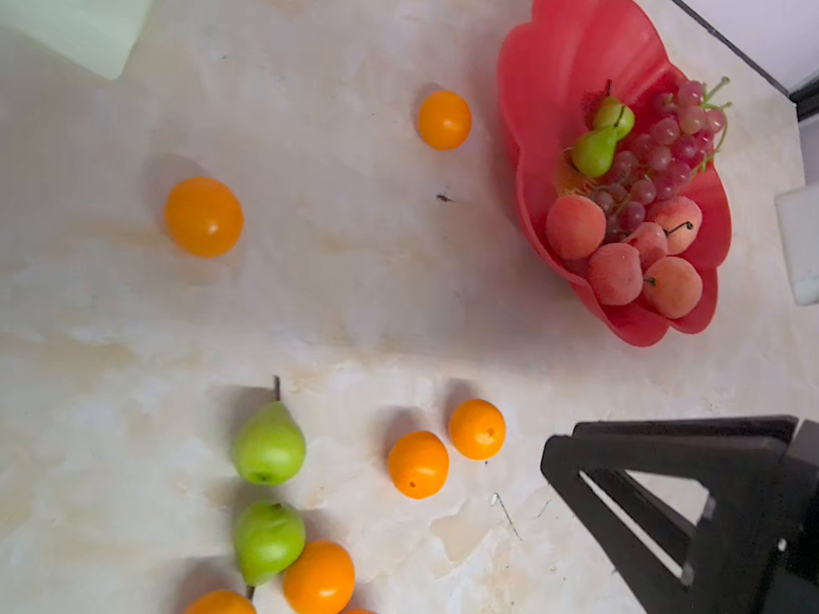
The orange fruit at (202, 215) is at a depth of 231 mm.
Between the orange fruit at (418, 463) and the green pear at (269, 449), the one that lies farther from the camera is the orange fruit.
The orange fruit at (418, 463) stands 29 mm high.
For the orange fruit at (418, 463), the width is 31 mm.
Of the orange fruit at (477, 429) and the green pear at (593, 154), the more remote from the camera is the green pear.
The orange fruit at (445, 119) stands 28 mm high.
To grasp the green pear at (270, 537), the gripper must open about 29 mm.
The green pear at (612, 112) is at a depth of 417 mm.
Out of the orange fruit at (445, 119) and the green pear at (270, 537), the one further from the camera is the orange fruit.
